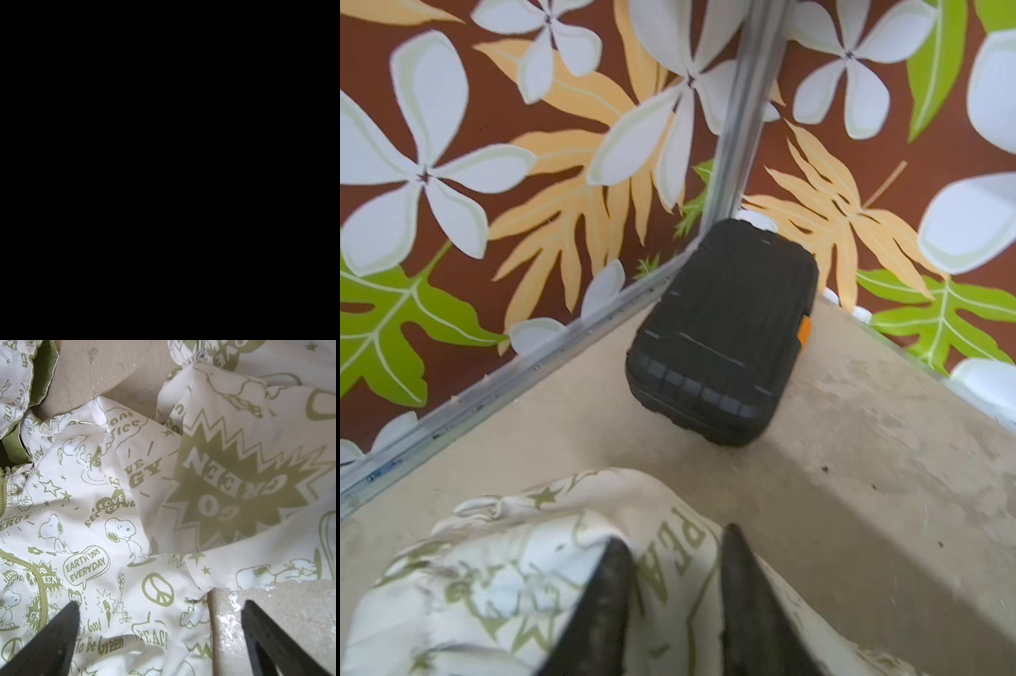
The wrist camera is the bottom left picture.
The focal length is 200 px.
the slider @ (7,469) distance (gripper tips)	27.0 cm
